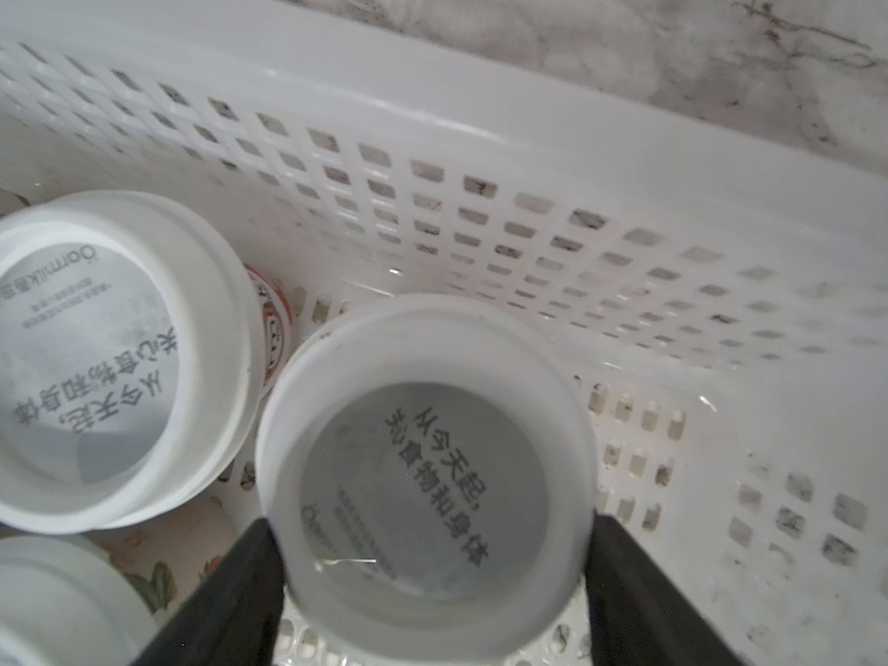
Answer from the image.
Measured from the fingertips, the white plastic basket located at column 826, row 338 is 9.8 centimetres away.
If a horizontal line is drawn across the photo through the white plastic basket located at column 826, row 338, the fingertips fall below it.
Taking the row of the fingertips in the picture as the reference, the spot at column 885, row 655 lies below it.
